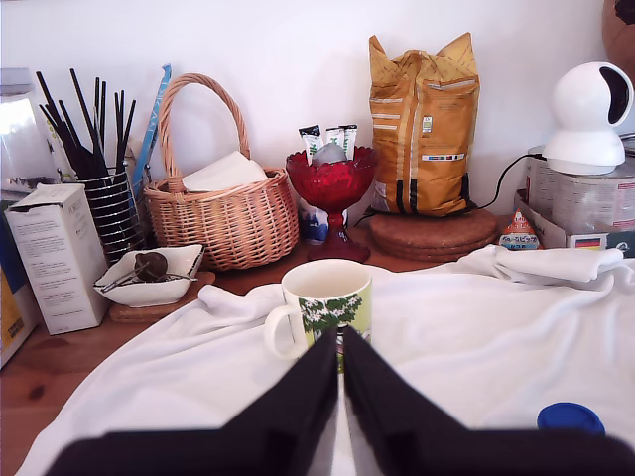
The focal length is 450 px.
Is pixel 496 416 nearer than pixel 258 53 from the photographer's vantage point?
Yes

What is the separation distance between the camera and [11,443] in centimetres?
36.5

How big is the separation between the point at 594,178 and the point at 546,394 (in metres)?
0.300

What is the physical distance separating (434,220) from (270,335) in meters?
0.372

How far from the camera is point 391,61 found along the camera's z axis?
618mm

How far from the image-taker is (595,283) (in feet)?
1.561

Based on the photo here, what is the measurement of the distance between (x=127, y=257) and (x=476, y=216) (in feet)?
1.616

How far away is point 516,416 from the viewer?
33.0cm

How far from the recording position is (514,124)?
0.717 m

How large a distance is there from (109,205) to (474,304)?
1.551 ft

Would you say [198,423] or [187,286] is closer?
[198,423]

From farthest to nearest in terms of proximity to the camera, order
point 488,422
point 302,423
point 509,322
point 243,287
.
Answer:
point 243,287 → point 509,322 → point 488,422 → point 302,423

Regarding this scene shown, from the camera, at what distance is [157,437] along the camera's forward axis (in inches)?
2.27

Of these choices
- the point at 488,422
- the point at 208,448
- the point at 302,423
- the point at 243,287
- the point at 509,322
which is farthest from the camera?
the point at 243,287

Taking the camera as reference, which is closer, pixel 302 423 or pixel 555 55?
pixel 302 423

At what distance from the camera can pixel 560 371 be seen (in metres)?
0.368

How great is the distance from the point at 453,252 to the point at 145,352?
0.402m

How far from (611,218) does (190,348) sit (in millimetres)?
489

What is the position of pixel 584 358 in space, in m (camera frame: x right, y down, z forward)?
(0.222, 0.103, 0.379)

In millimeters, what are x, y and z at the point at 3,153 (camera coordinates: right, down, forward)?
(-385, -101, 547)

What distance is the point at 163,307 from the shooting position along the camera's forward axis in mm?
534

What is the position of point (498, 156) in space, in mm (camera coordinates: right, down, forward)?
(290, -131, 737)

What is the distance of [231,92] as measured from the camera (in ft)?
2.341
